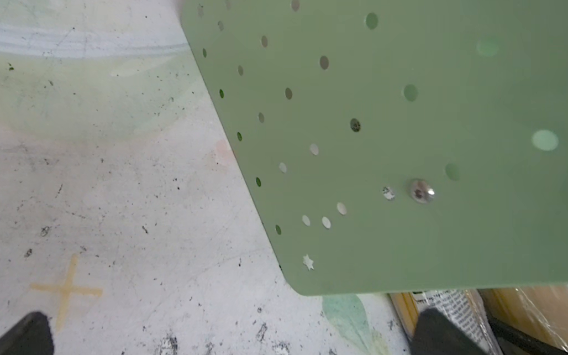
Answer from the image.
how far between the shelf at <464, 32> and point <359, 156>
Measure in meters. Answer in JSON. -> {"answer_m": 0.064}
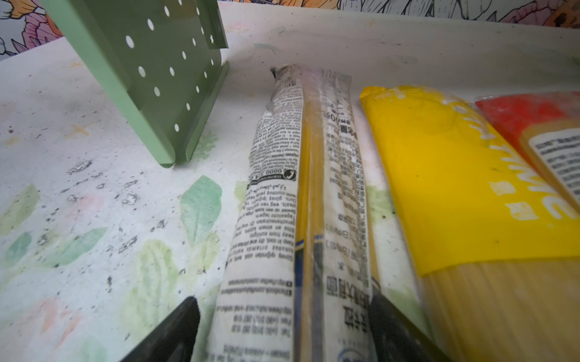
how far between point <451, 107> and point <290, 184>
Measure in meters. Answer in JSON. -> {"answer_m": 0.136}
